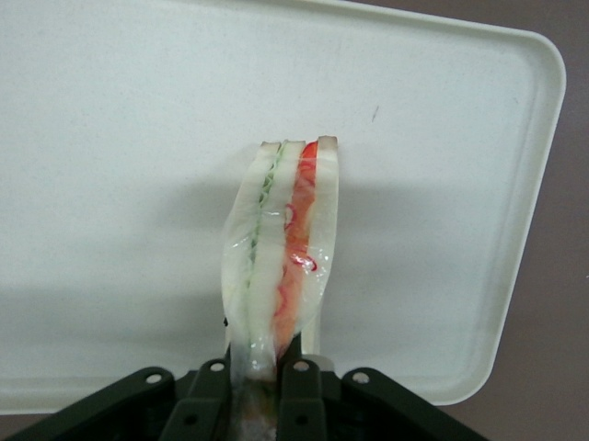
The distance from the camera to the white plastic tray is 8.1 inches.
